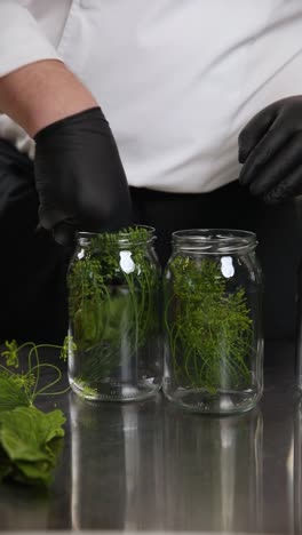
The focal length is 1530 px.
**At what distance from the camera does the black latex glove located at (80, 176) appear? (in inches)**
60.1 inches

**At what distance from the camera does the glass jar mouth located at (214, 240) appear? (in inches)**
57.6 inches

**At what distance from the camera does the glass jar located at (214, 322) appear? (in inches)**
56.5 inches

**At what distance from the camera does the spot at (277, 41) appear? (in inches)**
67.5 inches

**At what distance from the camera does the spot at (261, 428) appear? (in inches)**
55.5 inches

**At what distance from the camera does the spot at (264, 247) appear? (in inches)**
72.8 inches

